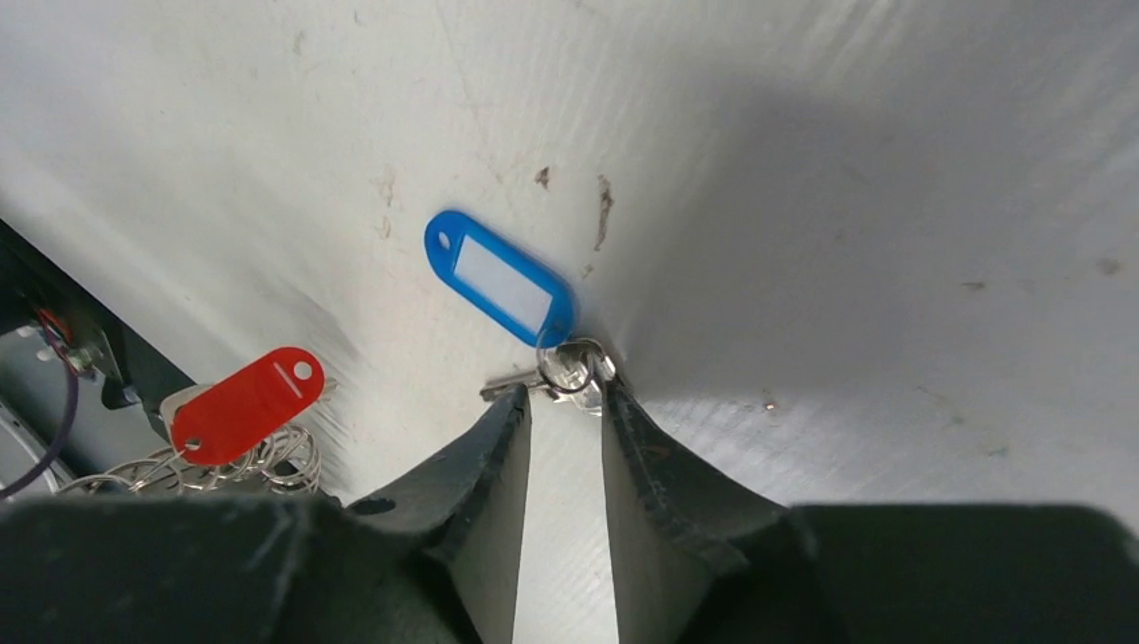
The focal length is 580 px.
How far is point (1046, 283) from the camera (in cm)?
8.9
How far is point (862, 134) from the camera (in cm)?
9.2
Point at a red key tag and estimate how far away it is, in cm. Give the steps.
Location: (258, 399)
Opposite edges: (229, 377), (266, 435)
Size in the image = sqrt((266 - 229)**2 + (435 - 377)**2) = 69 px
True size ~ 2.1 cm
Distance from the camera = focal length * true size / size in the image = 580 * 2.1 / 69 = 17.7 cm
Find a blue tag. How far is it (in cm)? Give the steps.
Location: (496, 275)
Opposite edges: (427, 224), (571, 332)
Size in the image = sqrt((571 - 427)**2 + (332 - 224)**2) = 180 px
True size ~ 4.8 cm
Distance from the camera = focal length * true size / size in the image = 580 * 4.8 / 180 = 15.5 cm
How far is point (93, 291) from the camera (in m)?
0.329
